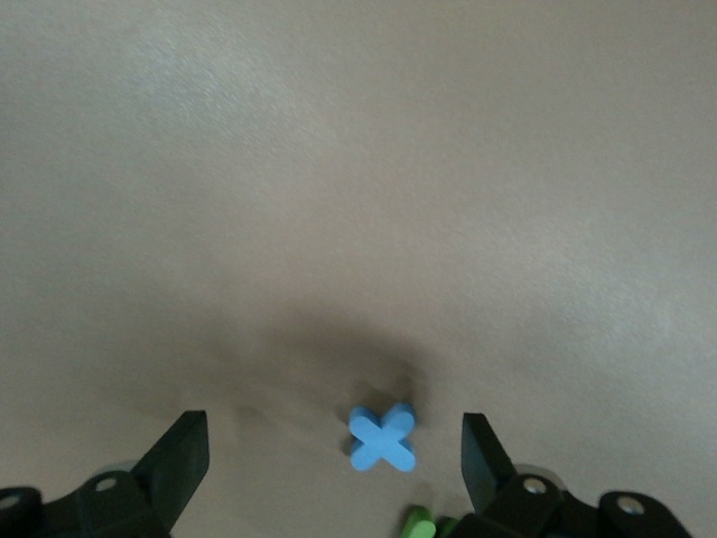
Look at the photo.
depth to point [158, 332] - 16 cm
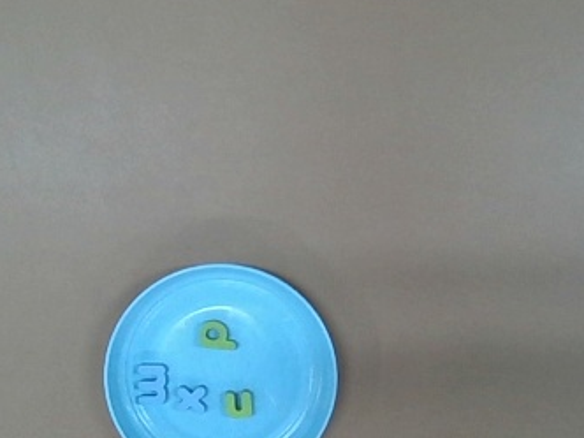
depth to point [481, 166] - 60 cm
